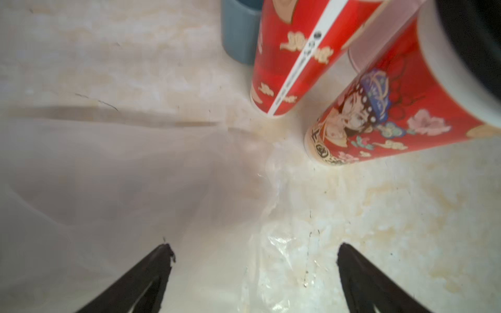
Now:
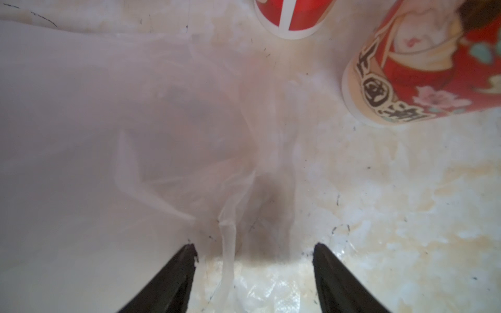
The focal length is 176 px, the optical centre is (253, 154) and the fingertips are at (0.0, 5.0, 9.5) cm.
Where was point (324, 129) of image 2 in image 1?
[297, 170]
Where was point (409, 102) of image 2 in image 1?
[337, 157]
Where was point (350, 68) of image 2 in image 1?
[308, 136]
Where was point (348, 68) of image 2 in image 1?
[306, 135]
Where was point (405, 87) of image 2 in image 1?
[334, 151]
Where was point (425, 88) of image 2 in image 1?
[341, 152]
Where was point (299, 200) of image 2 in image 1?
[288, 216]
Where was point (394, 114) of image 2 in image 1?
[332, 162]
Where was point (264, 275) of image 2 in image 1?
[271, 271]
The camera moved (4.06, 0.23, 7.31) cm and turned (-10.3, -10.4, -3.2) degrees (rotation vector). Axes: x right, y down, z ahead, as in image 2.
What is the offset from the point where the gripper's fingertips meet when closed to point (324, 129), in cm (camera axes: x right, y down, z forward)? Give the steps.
Match in image 1: (297, 170)
Lens distortion: small, but non-square pixels can throw off triangulation
Estimated depth ≈ 13.3 cm
Right of the camera = (x - centre x) · depth / focal length = (324 - 253) · 13.3 / 176 = 5.4 cm
Down from the camera = (y - centre y) · depth / focal length = (129 - 154) · 13.3 / 176 = -1.9 cm
Offset = (right, down, depth) - fingertips = (5.4, -1.9, 13.3) - (0.0, 5.0, 9.5) = (5.4, -6.9, 3.8) cm
Between the fingers? no
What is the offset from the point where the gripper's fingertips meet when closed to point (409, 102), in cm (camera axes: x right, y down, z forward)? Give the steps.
Match in image 1: (337, 157)
Lens distortion: small, but non-square pixels can throw off triangulation
Estimated depth ≈ 9.2 cm
Right of the camera = (x - centre x) · depth / focal length = (409 - 253) · 9.2 / 176 = 8.2 cm
Down from the camera = (y - centre y) · depth / focal length = (102 - 154) · 9.2 / 176 = -2.7 cm
Offset = (right, down, depth) - fingertips = (8.2, -2.7, 9.2) - (0.0, 5.0, 9.5) = (8.2, -7.7, -0.3) cm
Between the fingers? no
